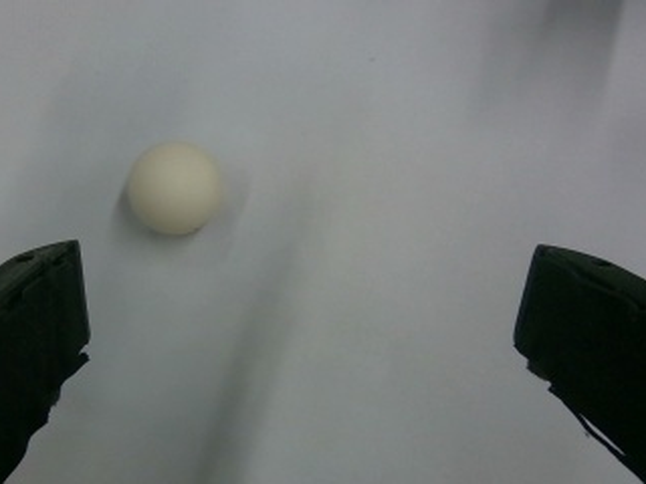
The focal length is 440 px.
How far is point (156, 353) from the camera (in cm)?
19.6
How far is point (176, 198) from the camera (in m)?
0.173
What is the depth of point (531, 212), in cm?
21.6
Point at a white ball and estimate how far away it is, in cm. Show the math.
Pixel: (176, 178)
Endpoints: (128, 189), (221, 189)
Span in the image = 221 - 128 = 93 px
Real span ≈ 3.8 cm
Depth = focal length * real span / span in the image = 440 * 3.8 / 93 = 18.0 cm
